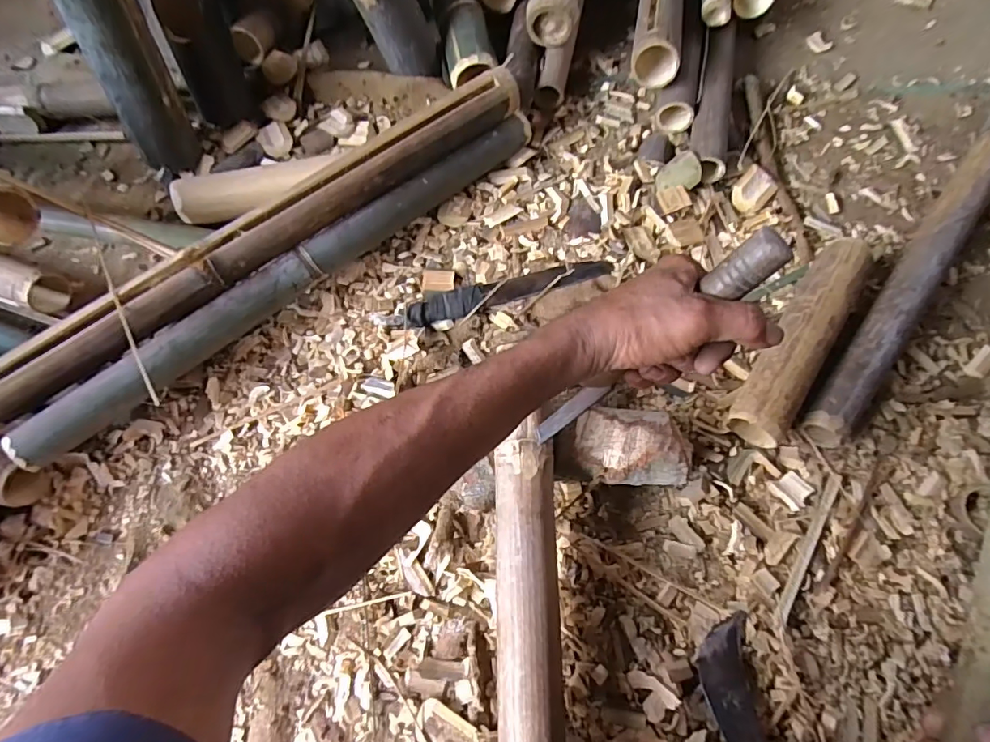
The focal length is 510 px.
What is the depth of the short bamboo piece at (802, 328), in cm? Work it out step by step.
Endpoints: (859, 239), (746, 442)
Physical span: about 25.4 cm
Span in pixels = sqrt((859 - 746)^2 + (442 - 239)^2) = 232 px
Distance = focal length * physical span / span in pixels = 510 * 25.4 / 232 = 55.8 cm
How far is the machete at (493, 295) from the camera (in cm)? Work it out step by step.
Endpoints: (383, 326), (610, 262)
Physical span: about 27.8 cm
Span in pixels = sqrt((610 - 383)^2 + (326 - 262)^2) = 236 px
Distance = focal length * physical span / span in pixels = 510 * 27.8 / 236 = 60.1 cm
